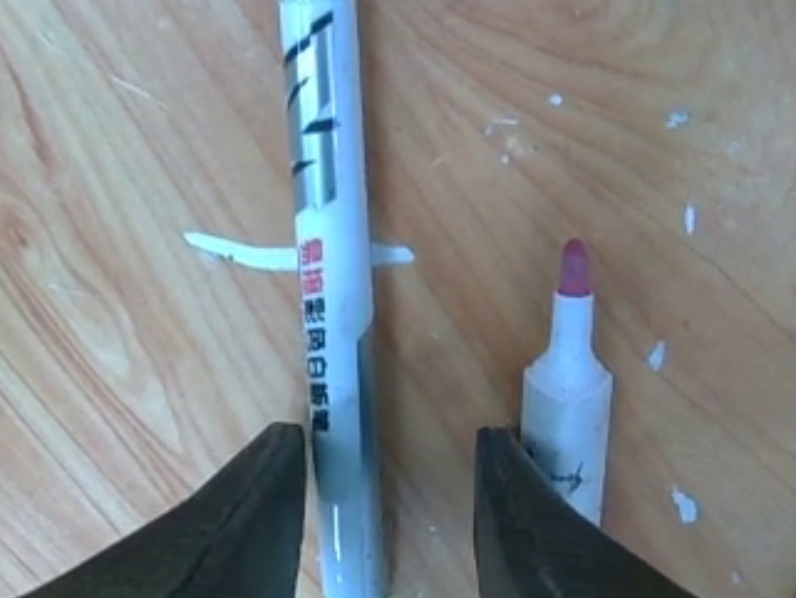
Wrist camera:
Q: Which way must you shift to be aligned with the pink-ended marker: left or right?
A: Easy: right.
